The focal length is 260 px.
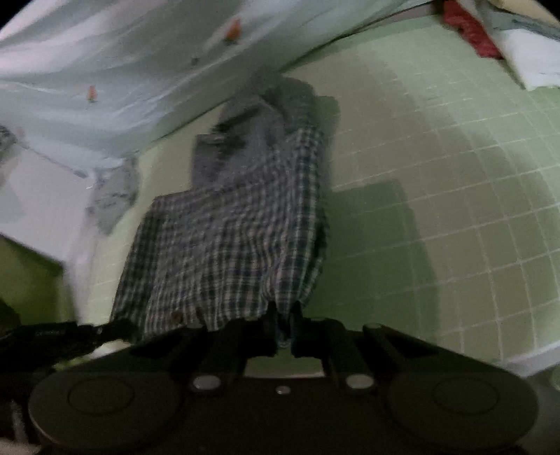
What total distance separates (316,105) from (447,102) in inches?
8.65

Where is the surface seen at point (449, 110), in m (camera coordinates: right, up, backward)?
(0.221, 0.183, -0.266)

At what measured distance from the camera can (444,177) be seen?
0.244 meters

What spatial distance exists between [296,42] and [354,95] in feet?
0.779

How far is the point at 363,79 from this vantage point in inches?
14.50

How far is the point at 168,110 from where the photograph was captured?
603 mm

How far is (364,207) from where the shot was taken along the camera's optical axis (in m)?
0.284

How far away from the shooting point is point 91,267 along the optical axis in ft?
2.333

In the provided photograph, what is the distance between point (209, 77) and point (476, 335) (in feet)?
2.257

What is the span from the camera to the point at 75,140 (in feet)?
2.150

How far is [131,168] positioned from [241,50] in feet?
1.860

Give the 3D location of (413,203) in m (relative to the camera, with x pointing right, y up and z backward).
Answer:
(0.137, 0.045, -0.255)

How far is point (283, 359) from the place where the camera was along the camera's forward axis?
25.4cm

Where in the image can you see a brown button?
(175, 317)

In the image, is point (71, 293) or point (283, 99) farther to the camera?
point (71, 293)

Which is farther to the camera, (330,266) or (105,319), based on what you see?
(105,319)

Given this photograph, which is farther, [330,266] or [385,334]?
[330,266]

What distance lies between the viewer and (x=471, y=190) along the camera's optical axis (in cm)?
22.2
